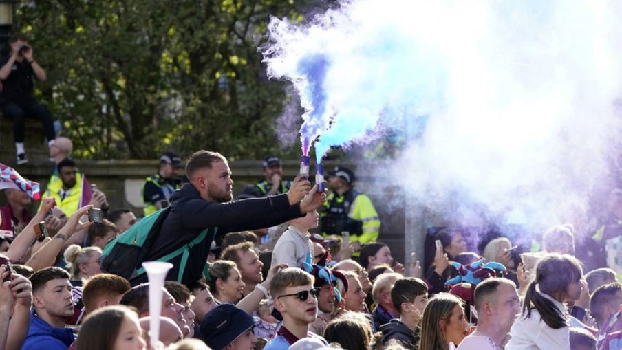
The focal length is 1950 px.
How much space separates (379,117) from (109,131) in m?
17.3

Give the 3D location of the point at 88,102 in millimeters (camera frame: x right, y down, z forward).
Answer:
(-3731, -1223, 32679)

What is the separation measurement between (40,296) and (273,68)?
3224mm

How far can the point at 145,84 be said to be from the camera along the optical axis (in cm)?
3275

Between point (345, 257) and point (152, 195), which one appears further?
point (152, 195)

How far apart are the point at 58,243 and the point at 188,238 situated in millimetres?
1165

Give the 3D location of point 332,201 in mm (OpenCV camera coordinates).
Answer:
(265, 328, 23837)

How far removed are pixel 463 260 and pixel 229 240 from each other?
2155 millimetres

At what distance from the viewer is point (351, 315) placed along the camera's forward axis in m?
12.2

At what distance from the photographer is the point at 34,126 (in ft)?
92.9

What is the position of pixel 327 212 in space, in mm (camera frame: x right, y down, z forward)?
(206, 454, 23785)

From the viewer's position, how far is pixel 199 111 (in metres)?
32.4

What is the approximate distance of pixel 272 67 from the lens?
46.9 ft

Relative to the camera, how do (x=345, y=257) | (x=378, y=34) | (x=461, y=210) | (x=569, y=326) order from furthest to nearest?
1. (x=461, y=210)
2. (x=345, y=257)
3. (x=378, y=34)
4. (x=569, y=326)

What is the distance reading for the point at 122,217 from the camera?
61.9 ft

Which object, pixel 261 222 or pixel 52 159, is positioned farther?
pixel 52 159

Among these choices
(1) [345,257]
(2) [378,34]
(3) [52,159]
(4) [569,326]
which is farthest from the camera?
(3) [52,159]

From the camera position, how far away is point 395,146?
26.7 m

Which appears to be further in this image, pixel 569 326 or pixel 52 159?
pixel 52 159

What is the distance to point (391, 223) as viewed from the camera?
2605 cm

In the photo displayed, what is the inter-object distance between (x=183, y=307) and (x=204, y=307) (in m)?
2.21

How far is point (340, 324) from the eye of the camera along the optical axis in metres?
11.8

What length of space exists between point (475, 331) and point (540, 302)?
1.49 ft
